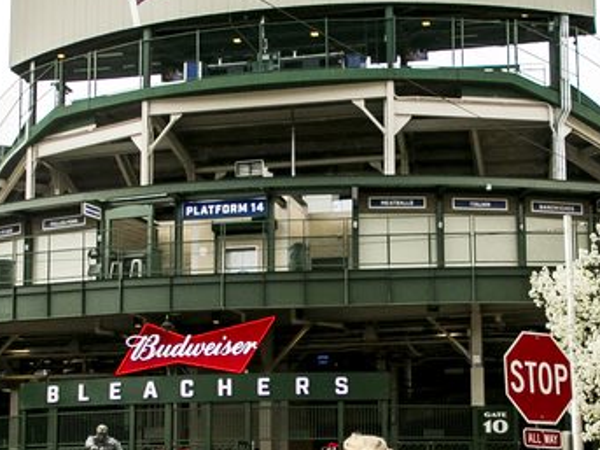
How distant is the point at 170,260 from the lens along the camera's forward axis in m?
34.7

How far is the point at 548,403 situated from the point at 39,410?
21841mm

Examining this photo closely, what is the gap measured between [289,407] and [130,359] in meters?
4.30

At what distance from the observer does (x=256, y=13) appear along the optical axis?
129ft

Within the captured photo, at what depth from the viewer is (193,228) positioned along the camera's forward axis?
1374 inches

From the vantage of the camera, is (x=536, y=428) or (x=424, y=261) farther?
(x=424, y=261)

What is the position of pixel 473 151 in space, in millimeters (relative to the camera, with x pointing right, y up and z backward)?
(5529, 2324, -39675)

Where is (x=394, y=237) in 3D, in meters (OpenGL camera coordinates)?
(2.53, -0.34, -33.15)

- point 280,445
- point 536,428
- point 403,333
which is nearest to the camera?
point 536,428

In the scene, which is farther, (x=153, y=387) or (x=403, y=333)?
(x=403, y=333)

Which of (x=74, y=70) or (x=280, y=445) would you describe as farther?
(x=74, y=70)

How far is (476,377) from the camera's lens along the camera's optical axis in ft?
109

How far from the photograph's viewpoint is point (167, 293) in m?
33.8

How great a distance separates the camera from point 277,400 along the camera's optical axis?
103 feet

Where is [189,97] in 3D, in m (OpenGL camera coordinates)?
(-3.21, 3.72, -37.27)

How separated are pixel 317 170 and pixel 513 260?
39.8 ft

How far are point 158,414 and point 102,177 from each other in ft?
47.2

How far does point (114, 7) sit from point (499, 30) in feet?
40.8

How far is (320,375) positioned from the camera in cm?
3142

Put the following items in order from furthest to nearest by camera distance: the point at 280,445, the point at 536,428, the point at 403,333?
1. the point at 403,333
2. the point at 280,445
3. the point at 536,428

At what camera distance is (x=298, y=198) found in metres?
34.3

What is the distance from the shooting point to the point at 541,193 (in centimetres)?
3403

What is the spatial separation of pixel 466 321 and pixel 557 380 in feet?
67.0
